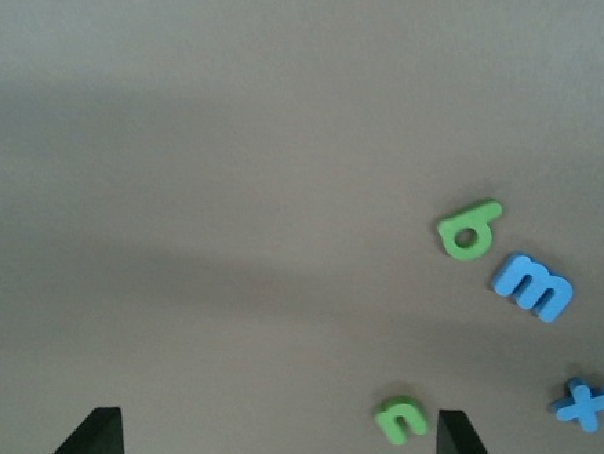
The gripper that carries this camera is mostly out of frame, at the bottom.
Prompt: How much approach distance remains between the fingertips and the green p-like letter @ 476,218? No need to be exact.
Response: Approximately 11 centimeters

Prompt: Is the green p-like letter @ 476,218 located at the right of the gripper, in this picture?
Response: Yes

